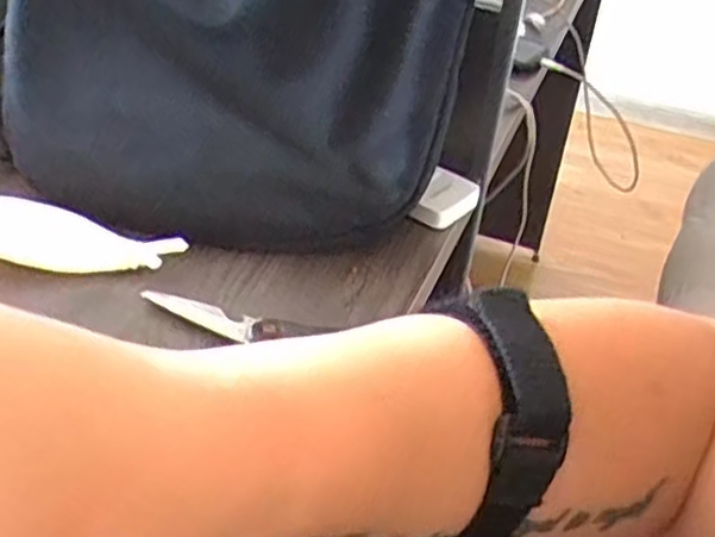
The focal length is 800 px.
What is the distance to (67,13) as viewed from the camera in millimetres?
553

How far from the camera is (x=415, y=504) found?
0.704ft

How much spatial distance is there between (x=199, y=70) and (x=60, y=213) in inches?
5.25

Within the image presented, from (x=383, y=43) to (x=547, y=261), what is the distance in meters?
1.592

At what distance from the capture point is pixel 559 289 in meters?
2.039

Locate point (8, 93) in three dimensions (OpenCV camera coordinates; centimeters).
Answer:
(-23.9, -12.0, 55.3)

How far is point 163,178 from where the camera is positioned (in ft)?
1.707

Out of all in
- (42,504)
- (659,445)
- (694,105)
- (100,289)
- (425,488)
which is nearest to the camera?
(42,504)

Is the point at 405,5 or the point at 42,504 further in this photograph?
the point at 405,5

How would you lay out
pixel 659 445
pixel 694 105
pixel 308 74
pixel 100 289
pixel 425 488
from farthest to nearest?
pixel 694 105 → pixel 308 74 → pixel 100 289 → pixel 659 445 → pixel 425 488

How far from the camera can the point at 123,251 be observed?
19.70 inches

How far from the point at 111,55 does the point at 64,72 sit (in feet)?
0.107

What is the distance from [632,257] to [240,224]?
5.479 feet

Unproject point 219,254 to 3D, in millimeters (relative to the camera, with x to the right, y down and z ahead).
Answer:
(-91, -9, 529)

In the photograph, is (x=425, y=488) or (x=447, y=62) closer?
(x=425, y=488)

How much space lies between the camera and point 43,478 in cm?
14.0

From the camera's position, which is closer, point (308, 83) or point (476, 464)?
point (476, 464)

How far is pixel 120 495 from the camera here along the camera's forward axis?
0.483 feet

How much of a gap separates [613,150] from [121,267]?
1.711 m

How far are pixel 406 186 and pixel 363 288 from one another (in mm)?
71

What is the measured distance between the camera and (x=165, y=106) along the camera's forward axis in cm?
52.9

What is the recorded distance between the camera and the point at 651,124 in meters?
2.415

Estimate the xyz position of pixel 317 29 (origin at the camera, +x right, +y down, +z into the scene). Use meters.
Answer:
(-0.027, -0.160, 0.533)
